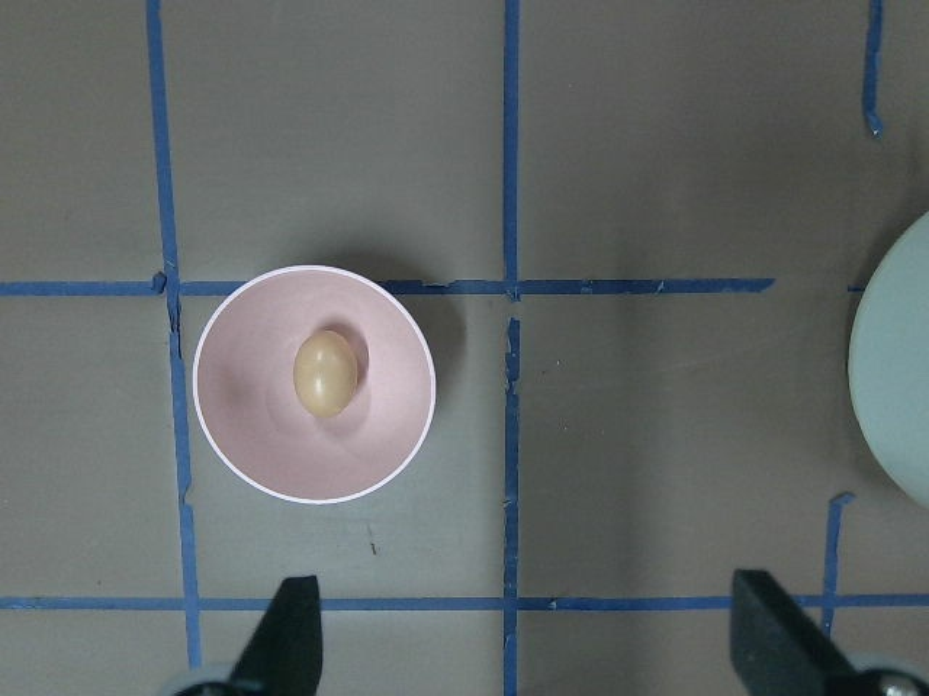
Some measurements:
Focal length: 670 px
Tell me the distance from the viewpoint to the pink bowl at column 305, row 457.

Approx. 458 millimetres.

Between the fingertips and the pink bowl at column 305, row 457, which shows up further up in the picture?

The pink bowl at column 305, row 457.

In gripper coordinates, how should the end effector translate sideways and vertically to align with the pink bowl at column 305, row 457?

Left by 124 millimetres and down by 47 millimetres.

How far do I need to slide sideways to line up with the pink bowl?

Left by 124 millimetres.

